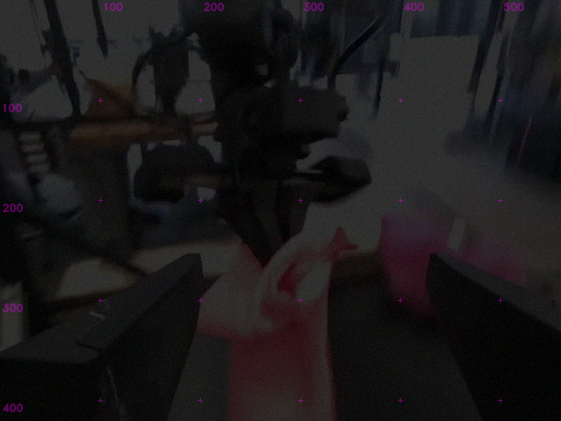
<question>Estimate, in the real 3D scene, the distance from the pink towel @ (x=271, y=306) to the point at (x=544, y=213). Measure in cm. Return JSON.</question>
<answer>{"estimate_cm": 322.8}</answer>
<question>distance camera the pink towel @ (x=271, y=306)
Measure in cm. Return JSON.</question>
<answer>{"estimate_cm": 25.8}</answer>
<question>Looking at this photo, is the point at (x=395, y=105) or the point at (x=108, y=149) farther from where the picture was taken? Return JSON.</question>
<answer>{"estimate": "point at (x=395, y=105)"}</answer>
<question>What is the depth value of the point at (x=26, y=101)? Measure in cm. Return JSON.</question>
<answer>{"estimate_cm": 150.0}</answer>
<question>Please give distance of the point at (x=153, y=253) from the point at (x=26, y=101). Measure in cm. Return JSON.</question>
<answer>{"estimate_cm": 115.5}</answer>
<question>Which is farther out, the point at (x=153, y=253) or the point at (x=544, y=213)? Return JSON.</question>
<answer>{"estimate": "point at (x=544, y=213)"}</answer>
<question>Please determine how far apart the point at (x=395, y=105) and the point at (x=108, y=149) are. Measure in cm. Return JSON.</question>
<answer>{"estimate_cm": 363.4}</answer>
